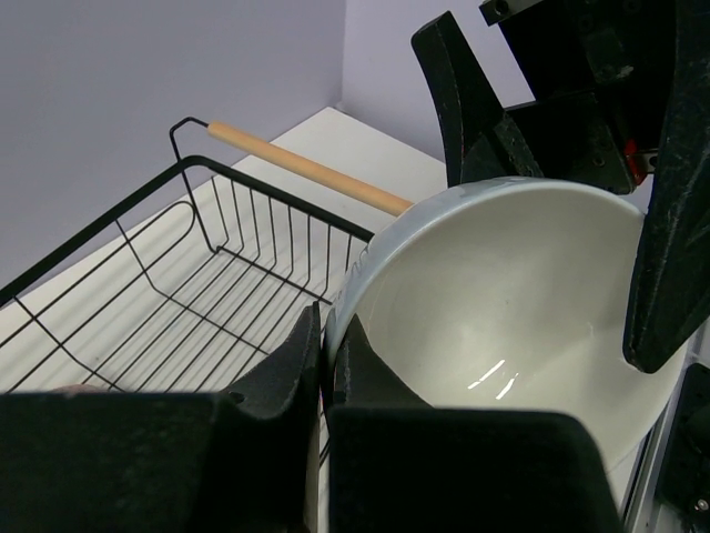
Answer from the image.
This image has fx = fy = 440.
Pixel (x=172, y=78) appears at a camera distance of 55.6 centimetres.
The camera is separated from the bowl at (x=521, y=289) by 17.4 centimetres.
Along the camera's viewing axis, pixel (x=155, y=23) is 50.1 centimetres out.
